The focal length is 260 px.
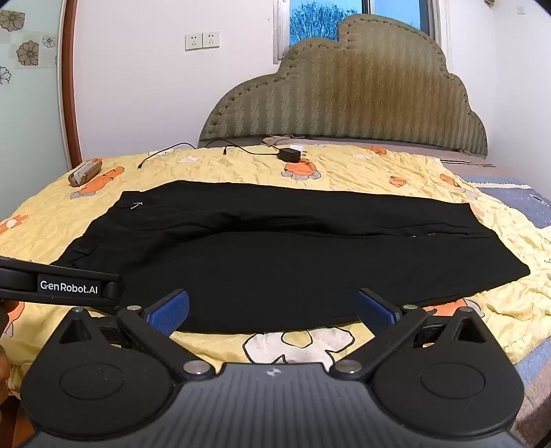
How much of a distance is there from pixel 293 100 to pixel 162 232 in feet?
3.601

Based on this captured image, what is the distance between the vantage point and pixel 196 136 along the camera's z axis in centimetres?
123.8

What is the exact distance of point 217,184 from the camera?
1.755 feet

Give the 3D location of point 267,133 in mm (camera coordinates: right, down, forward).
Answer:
(-44, -505, 1265)

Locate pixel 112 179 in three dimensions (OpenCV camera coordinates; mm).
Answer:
(-475, -151, 632)

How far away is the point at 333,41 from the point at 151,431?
1.497m

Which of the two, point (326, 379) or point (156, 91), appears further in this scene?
point (156, 91)

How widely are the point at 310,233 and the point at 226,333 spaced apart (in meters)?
0.217

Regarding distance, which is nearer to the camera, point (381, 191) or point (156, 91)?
point (381, 191)

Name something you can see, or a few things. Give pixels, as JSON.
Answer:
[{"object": "blue patterned cover", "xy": [517, 200]}]

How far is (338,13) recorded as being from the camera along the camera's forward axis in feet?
3.334

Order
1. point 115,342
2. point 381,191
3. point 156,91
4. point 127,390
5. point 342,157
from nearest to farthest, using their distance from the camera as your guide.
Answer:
point 127,390 < point 115,342 < point 381,191 < point 342,157 < point 156,91

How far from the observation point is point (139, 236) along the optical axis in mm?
372

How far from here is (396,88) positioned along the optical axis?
1221mm

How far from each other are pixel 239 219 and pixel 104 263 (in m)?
0.222

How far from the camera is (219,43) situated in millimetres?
1020

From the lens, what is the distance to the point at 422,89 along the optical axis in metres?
1.235

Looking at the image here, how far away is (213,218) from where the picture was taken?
398 millimetres
